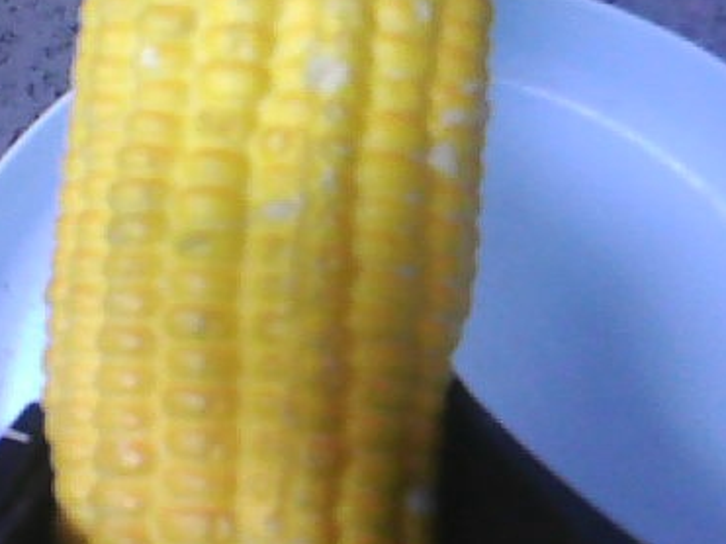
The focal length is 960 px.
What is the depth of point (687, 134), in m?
0.179
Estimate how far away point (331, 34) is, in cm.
8.8
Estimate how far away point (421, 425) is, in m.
0.091
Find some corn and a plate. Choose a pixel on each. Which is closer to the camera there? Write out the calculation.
Corn: at (265, 263), depth ≈ 8.5 cm
Plate: at (664, 333), depth ≈ 18.0 cm
Comparison: 8.5 < 18.0
Closer: corn
